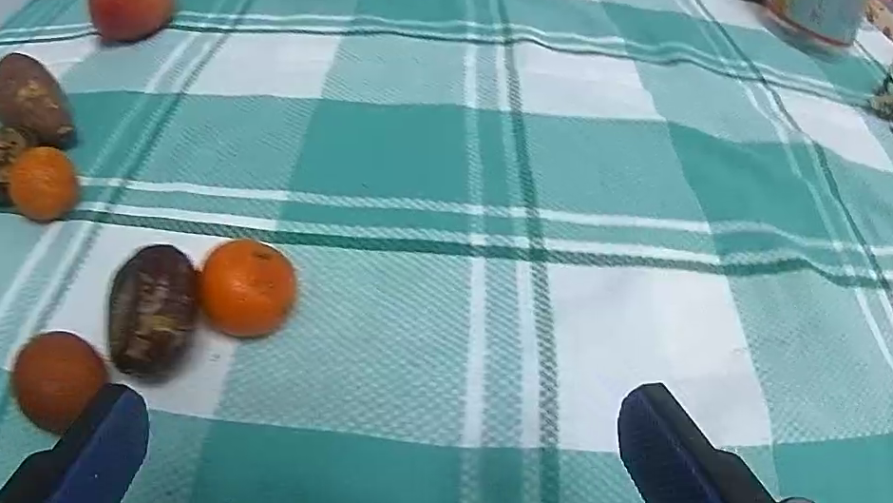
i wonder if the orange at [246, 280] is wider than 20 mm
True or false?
True
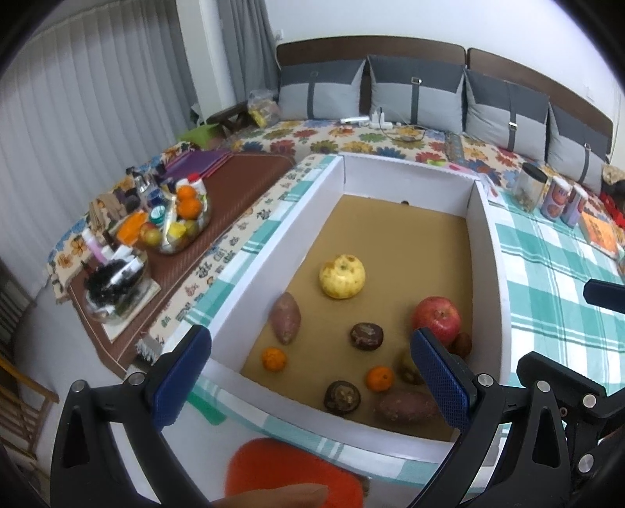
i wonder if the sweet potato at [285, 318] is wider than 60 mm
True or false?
False
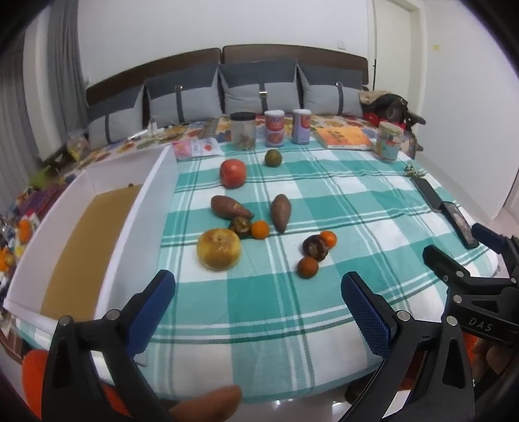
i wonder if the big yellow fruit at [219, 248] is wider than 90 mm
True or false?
False
